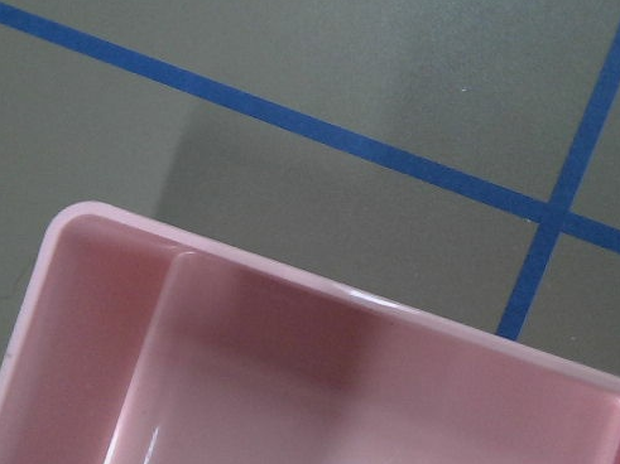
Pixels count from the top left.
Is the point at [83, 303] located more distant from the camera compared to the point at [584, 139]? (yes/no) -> no
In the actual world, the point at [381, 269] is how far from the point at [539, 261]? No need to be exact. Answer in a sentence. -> A string stretched from the point at [381, 269] to the point at [539, 261] would measure 7 cm.
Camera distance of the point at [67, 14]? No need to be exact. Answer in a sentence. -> The distance between the lens and the point at [67, 14] is 29 cm.
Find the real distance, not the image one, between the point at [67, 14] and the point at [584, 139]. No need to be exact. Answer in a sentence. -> The point at [67, 14] and the point at [584, 139] sit about 26 cm from each other.
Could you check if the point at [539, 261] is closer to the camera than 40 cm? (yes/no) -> yes
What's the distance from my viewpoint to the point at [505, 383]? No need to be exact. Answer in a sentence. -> The camera is separated from the point at [505, 383] by 26 cm.
